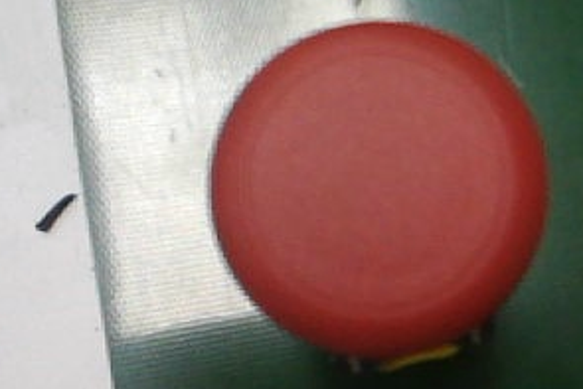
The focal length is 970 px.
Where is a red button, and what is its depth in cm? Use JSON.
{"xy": [378, 196], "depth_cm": 9.6}
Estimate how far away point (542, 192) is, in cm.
10.0
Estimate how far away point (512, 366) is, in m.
0.18
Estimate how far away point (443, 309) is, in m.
0.10
